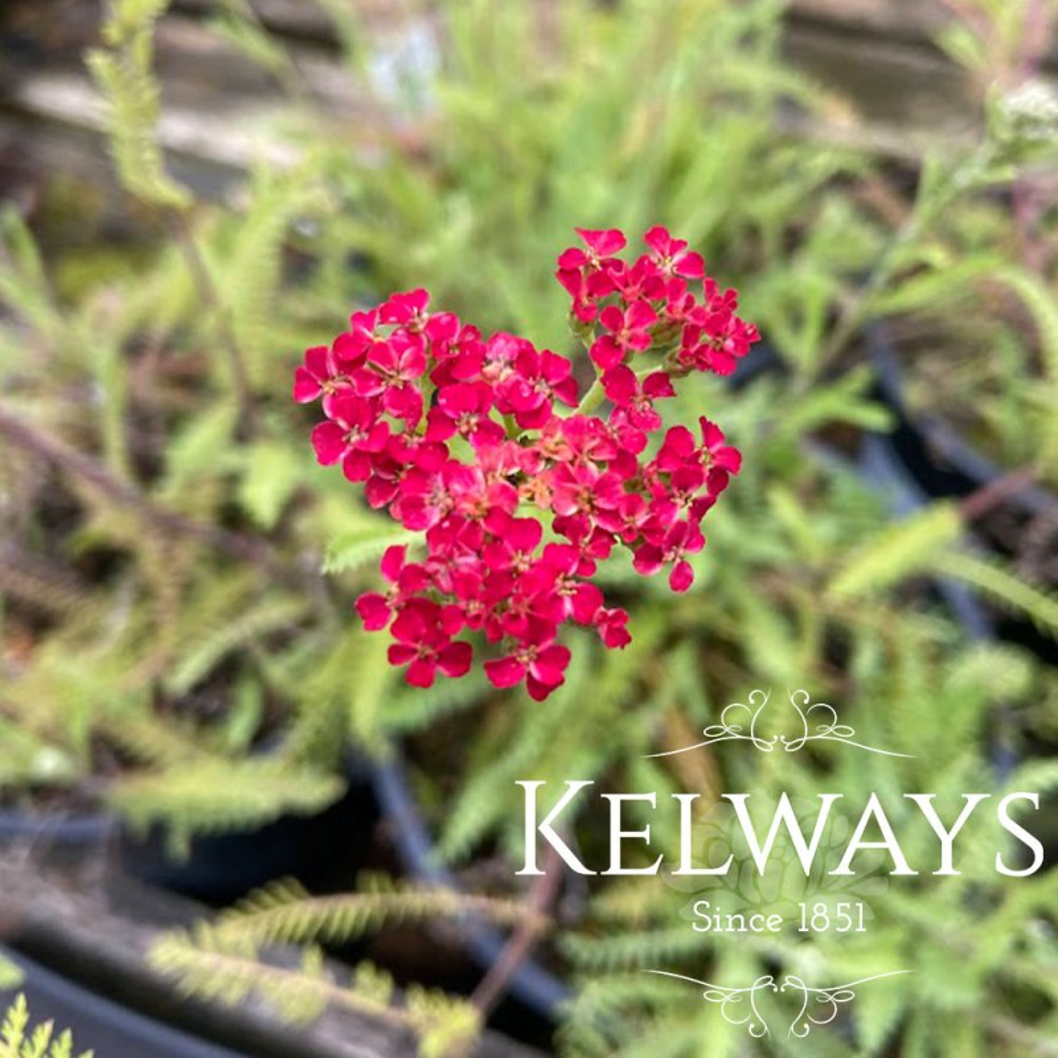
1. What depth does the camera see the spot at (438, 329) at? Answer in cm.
I'd say 21.2 cm.
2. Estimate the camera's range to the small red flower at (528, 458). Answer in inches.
I'd estimate 8.1 in.
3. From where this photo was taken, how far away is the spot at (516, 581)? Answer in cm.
Around 20.8 cm.
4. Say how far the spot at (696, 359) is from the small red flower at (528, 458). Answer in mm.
I get 25 mm.
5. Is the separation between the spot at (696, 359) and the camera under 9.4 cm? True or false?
false
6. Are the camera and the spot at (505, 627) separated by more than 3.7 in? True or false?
true
